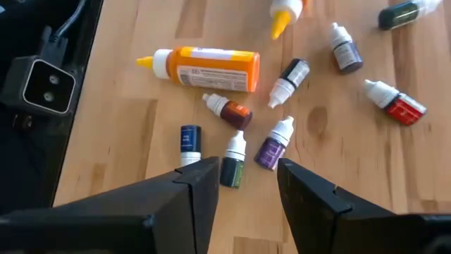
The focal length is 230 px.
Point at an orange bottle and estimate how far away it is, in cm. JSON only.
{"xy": [204, 67], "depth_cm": 19.7}
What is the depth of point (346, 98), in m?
0.20
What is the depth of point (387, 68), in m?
0.20
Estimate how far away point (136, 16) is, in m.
0.27
